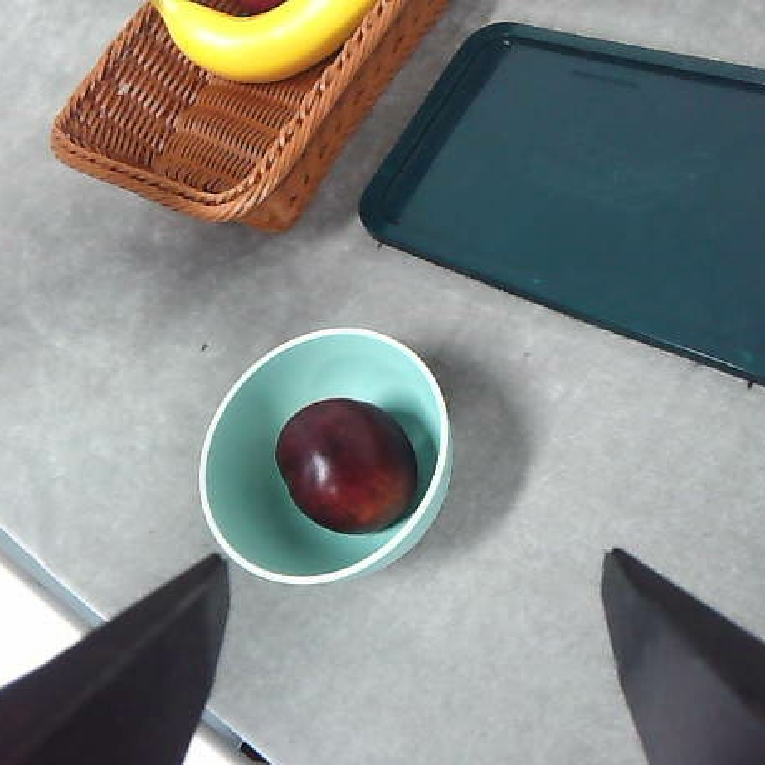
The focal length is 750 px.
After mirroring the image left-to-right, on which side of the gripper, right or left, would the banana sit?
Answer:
Right.
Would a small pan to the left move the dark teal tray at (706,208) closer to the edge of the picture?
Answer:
Yes.
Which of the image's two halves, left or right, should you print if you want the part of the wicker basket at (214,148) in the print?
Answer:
Left.
